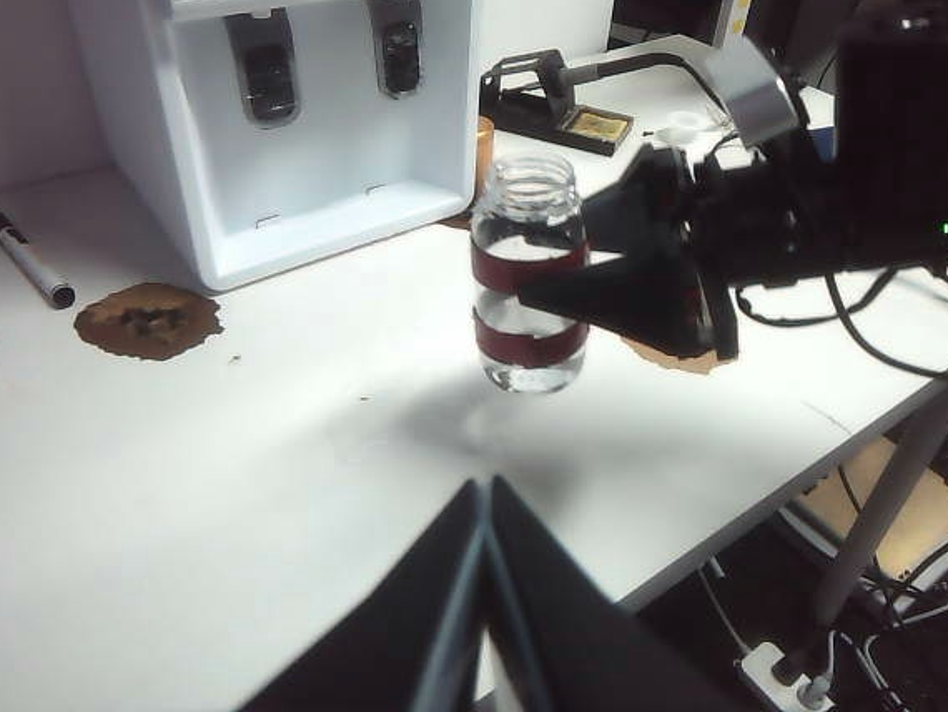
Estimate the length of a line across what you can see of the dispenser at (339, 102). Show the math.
Physical size ≈ 33.5 cm
Edge pixels: (97, 102), (476, 102)
Size in pixels = 476 - 97 = 379 px
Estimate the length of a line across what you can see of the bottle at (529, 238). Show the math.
Physical size ≈ 12.8 cm
Edge pixels: (526, 155), (535, 391)
Size in pixels = sqrt((535 - 526)^2 + (391 - 155)^2) = 236 px
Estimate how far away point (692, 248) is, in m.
0.350
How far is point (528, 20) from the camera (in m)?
0.939
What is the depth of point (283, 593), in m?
0.403
